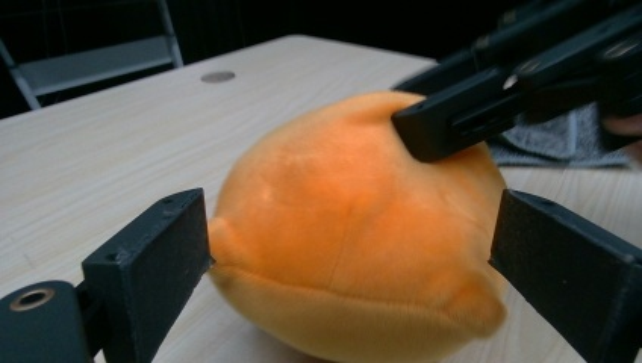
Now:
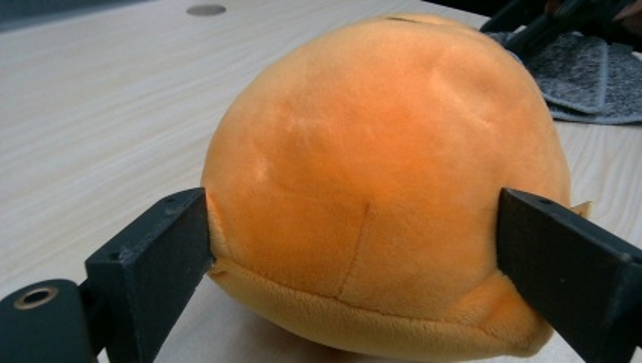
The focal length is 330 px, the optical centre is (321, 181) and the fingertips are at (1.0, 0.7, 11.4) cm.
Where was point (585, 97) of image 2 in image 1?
[557, 145]
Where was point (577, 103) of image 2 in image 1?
[550, 150]
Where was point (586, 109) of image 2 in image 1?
[559, 156]
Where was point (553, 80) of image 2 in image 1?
[527, 131]
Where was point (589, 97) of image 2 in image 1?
[561, 145]
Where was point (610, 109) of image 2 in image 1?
[582, 155]
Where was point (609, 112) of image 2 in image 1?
[581, 157]
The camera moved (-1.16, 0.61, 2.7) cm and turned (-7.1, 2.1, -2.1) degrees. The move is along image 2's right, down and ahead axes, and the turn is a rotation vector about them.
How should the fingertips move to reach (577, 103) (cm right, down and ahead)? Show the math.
Match in image 1: (550, 150)
Lens distortion: small
Without the rotation = (550, 150) rotated by (7.1, -2.1, 2.1) degrees = (538, 118)
Parallax in x = 538 - 577 = -39 px
Pixels from centre = 538 - 321 = 217 px
Depth = (focal length * move right - pixels from centre * move ahead) / parallax = (330 * (-1.16) - 217 * 2.7) / (-39) = (-382.8 - 585.9) / (-39) = -968.7 / (-39) = 24.8 cm
Right of the camera ≈ 19.5 cm
Down from the camera ≈ -6.0 cm
From the fingertips = (right, down, depth) - fingertips = (19.5, -6.0, 24.8) - (1.0, 0.7, 11.4) = (18.5, -6.7, 13.4) cm
Would closing now pinch that exact spot? no
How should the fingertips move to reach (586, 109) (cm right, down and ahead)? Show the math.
Match in image 1: (559, 156)
Lens distortion: small
Without the rotation = (559, 156) rotated by (7.1, -2.1, 2.1) degrees = (546, 124)
Parallax in x = 546 - 586 = -40 px
Pixels from centre = 546 - 321 = 225 px
Depth = (focal length * move right - pixels from centre * move ahead) / parallax = (330 * (-1.16) - 225 * 2.7) / (-40) = (-382.8 - 607.5) / (-40) = -990.3 / (-40) = 24.8 cm
Right of the camera ≈ 20.2 cm
Down from the camera ≈ -5.5 cm
From the fingertips = (right, down, depth) - fingertips = (20.2, -5.5, 24.8) - (1.0, 0.7, 11.4) = (19.2, -6.2, 13.4) cm
Would closing now pinch that exact spot? no
